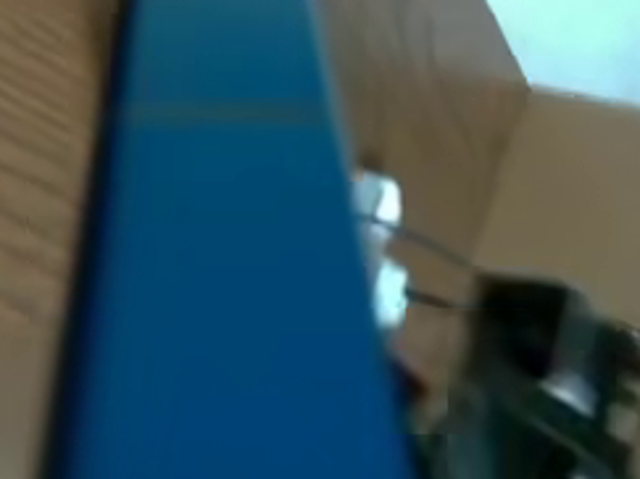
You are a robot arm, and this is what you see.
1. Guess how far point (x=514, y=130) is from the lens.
Estimated at 1.062m.
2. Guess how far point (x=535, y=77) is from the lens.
Estimated at 1.034m.
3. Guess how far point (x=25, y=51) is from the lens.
Estimated at 0.317m.
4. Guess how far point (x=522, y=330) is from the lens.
Estimated at 0.328m.
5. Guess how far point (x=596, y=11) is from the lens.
Estimated at 0.777m.
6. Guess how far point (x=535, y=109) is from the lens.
Estimated at 1.055m.
